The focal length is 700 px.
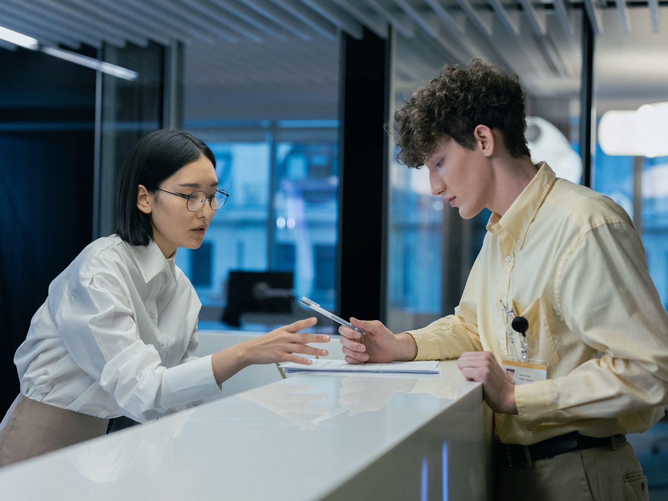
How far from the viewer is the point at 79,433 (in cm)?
198

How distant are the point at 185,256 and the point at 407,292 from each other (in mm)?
7149

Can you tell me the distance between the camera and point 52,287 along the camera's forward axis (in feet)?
6.67

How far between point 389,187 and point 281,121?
237 inches

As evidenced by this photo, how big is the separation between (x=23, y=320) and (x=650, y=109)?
5182mm

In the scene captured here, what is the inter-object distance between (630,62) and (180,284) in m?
4.15

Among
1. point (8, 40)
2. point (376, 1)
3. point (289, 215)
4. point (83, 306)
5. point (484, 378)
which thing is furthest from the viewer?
point (289, 215)

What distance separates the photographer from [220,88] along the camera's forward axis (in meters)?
10.0

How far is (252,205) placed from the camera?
1185 centimetres

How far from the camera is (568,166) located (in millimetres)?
5119

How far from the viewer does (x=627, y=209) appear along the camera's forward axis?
4956mm

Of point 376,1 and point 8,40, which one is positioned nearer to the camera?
point 376,1

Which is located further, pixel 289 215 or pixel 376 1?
pixel 289 215

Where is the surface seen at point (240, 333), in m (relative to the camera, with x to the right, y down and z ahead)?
(-0.38, 0.33, 2.80)

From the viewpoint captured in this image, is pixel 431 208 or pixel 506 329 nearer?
pixel 506 329

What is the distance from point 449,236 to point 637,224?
1.37m

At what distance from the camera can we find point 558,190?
5.67 feet

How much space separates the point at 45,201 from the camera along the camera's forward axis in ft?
19.3

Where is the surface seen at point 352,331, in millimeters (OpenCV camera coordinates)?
(49, 211, 1813)

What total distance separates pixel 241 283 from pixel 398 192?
2473mm

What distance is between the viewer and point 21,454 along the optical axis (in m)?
1.92

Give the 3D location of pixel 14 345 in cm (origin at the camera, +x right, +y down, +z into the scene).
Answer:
(-265, 79, 581)

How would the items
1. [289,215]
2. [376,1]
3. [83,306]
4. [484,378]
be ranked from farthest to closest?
[289,215] → [376,1] → [83,306] → [484,378]
